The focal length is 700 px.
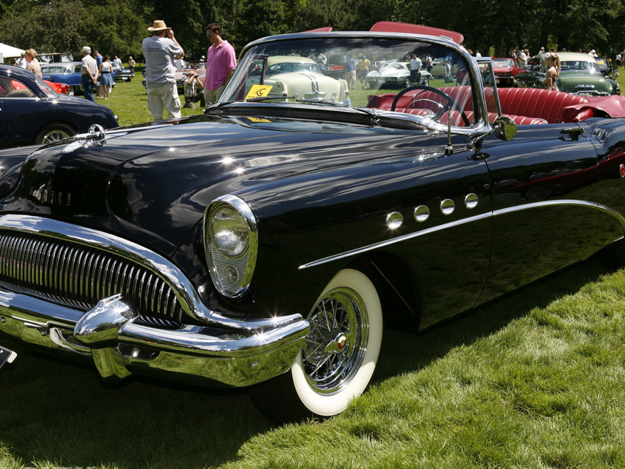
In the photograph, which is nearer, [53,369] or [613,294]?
[53,369]

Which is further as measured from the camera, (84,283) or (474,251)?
(474,251)

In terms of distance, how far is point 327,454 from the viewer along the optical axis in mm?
2844

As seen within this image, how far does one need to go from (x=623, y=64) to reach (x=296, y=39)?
4802cm

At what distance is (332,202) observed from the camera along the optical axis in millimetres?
2837

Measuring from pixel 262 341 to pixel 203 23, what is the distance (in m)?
54.3

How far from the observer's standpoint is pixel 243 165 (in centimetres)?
301

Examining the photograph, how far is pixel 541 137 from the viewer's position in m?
4.19

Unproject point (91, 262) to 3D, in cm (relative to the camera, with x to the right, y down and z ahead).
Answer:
(-86, 11, 274)

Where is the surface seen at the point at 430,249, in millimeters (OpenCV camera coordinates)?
(547, 70, 3238)

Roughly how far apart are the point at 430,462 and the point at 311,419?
0.56 meters

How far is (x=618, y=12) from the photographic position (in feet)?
191

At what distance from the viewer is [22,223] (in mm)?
2984

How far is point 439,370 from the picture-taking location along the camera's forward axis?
362cm

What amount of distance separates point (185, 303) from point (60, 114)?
7986mm

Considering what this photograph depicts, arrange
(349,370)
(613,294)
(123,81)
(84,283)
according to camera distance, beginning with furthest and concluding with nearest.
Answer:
(123,81) → (613,294) → (349,370) → (84,283)

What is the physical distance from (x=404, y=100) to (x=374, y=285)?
1208 mm

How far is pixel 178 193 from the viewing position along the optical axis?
2.78 m

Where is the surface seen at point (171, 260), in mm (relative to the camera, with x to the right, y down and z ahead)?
(-521, 94, 2589)

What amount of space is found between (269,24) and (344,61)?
169ft

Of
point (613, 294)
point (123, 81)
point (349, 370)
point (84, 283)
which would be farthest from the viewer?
point (123, 81)

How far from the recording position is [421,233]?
10.4 feet
